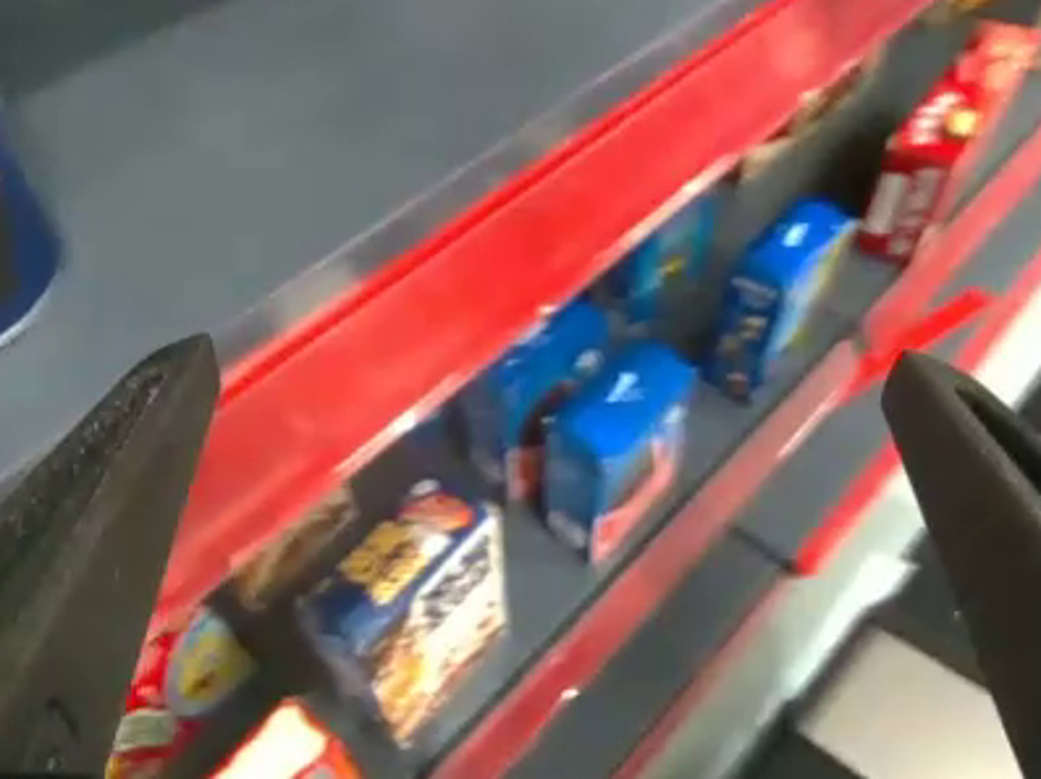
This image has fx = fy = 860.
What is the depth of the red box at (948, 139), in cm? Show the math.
Real span ≈ 6.2 cm
Opposite edges: (911, 117), (974, 155)
Span in pixels = √((974 - 911)² + (155 - 117)²) = 74 px
Distance from the camera = focal length · real span / span in pixels = 860 · 6.2 / 74 = 72.1 cm
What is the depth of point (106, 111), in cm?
25.5
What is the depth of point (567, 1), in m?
0.284
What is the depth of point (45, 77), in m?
0.267
